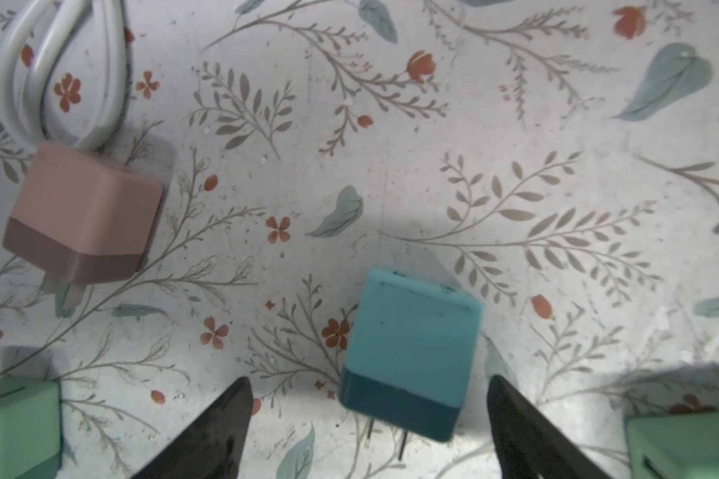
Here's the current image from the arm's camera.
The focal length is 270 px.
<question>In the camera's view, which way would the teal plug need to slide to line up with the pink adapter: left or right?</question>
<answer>left</answer>
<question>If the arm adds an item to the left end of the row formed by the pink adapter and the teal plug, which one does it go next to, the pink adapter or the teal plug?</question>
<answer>the pink adapter</answer>
